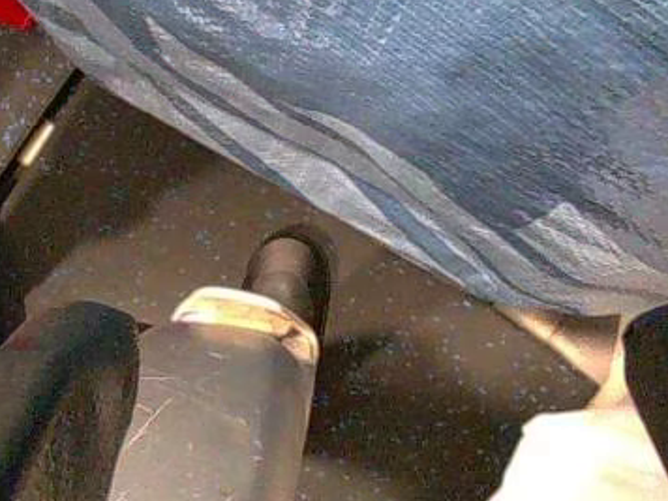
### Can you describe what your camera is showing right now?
A blue and grey patterned cloth hangs across the upper part of the view above a dark speckled surface, with grey and black parts in the foreground.

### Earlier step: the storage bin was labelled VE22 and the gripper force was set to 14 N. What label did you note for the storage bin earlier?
VE22

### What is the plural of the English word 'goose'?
Geese

### Estimate how far from the lens the floor near (430, 447) is. (Unit: cm)
about 63.2 centimeters

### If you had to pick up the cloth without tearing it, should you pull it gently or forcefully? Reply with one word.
Gently

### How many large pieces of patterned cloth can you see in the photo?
Just one

